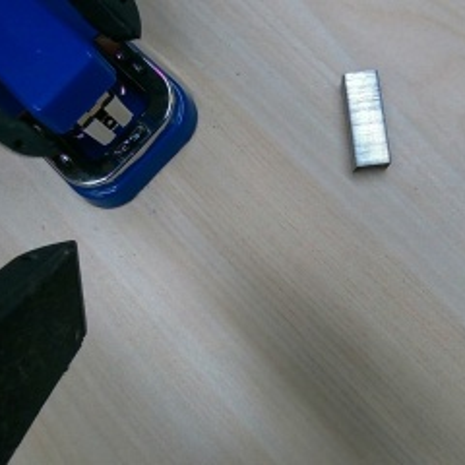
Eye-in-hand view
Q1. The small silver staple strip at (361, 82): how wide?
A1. 12 mm

